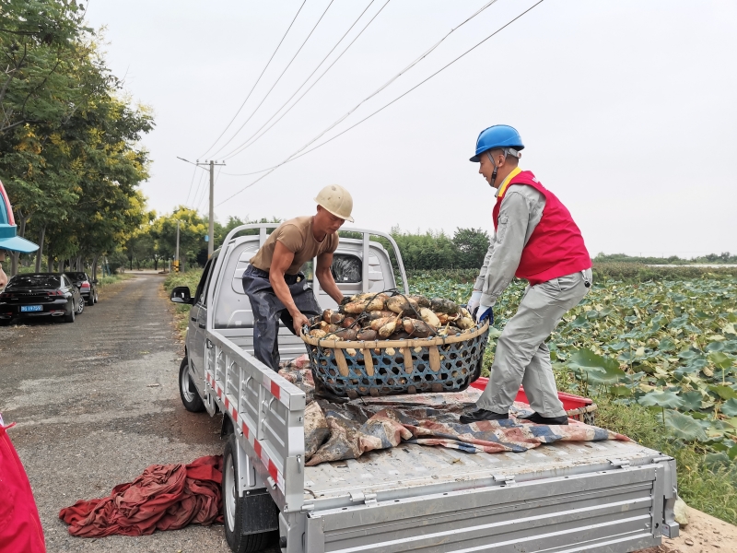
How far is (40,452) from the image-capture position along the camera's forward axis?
205 inches

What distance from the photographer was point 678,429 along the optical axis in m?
5.27

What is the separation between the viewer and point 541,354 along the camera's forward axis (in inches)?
138

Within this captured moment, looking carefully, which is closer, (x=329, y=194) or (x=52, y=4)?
(x=329, y=194)

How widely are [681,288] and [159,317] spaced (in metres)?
16.6

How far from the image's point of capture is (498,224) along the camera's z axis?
338 cm

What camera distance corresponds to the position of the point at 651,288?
20500 millimetres

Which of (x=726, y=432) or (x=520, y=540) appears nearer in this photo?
(x=520, y=540)

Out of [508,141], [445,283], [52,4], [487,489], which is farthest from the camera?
[445,283]

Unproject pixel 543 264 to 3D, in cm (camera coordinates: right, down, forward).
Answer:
(103, -7, 340)

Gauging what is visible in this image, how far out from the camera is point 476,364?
3449 mm

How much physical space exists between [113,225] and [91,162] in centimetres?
598

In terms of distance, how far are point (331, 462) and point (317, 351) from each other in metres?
0.80

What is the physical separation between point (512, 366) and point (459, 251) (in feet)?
116

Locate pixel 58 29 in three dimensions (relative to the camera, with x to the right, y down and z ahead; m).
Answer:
(-5.83, -4.65, 10.81)

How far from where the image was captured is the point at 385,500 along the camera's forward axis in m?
2.15

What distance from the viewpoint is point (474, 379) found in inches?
140

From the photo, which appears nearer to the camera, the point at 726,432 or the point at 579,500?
the point at 579,500

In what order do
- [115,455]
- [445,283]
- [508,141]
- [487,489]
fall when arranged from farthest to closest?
[445,283] → [115,455] → [508,141] → [487,489]

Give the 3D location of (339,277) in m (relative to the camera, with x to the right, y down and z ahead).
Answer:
(-0.28, 0.01, 5.56)

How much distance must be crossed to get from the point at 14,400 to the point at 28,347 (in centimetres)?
512

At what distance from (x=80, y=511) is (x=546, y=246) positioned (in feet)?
11.3

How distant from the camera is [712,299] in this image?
47.6 ft
